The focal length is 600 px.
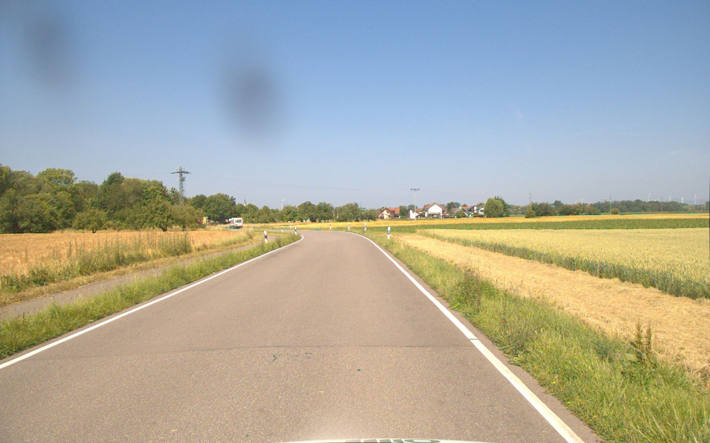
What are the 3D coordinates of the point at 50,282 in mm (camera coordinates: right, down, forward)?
(-9389, 1858, 18073)

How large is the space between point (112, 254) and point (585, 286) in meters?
17.3

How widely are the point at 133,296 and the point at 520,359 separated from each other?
8496 mm

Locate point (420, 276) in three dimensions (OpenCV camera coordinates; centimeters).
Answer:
(158, 148, 1588)

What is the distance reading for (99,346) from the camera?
304 inches

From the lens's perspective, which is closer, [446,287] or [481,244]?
[446,287]

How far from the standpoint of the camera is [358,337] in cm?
764

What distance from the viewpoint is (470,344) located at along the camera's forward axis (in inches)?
290

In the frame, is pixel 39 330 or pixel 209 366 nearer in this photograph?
pixel 209 366

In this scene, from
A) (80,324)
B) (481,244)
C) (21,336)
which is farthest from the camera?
(481,244)

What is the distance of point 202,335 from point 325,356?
7.36 ft

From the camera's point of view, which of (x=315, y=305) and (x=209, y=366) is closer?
(x=209, y=366)

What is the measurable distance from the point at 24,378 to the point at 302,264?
14117 mm

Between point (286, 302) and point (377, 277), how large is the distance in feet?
17.2

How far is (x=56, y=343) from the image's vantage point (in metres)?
8.02

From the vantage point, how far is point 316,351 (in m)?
6.91

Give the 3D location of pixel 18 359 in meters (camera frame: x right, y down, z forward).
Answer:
(-4.09, 1.60, 7.12)

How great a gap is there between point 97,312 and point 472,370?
22.8 feet

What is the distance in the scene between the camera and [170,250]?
1203 inches

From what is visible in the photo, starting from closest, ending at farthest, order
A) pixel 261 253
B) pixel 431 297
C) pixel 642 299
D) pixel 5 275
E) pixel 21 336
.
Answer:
1. pixel 21 336
2. pixel 431 297
3. pixel 642 299
4. pixel 5 275
5. pixel 261 253

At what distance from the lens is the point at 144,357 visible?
6.91 metres

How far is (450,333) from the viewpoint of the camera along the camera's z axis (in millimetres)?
8030

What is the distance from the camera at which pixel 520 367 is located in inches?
247
